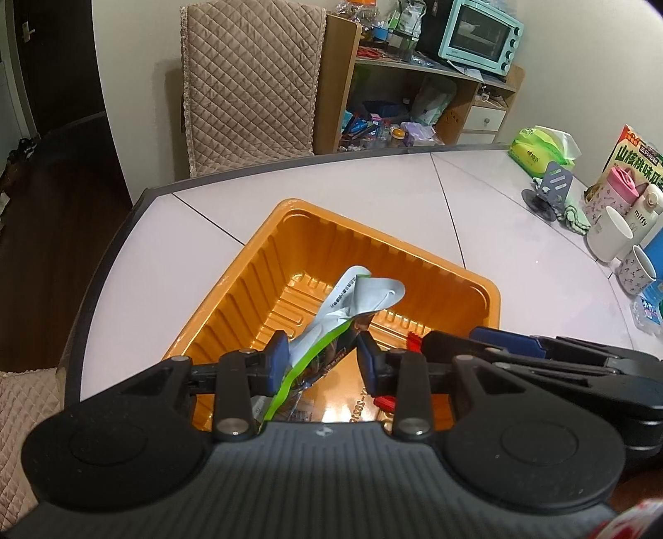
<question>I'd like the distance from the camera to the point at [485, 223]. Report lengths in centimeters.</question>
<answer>About 41.3 cm from the camera.</answer>
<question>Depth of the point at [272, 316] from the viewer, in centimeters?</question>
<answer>The camera is 27.1 cm from the point at [272, 316].</answer>
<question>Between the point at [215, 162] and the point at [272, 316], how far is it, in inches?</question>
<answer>About 32.3 in apart.</answer>
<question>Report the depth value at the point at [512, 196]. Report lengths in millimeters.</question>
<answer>Around 482 mm.</answer>
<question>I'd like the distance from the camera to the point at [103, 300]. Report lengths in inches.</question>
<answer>About 9.9 in.</answer>
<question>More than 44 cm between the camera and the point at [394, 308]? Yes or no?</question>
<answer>no</answer>
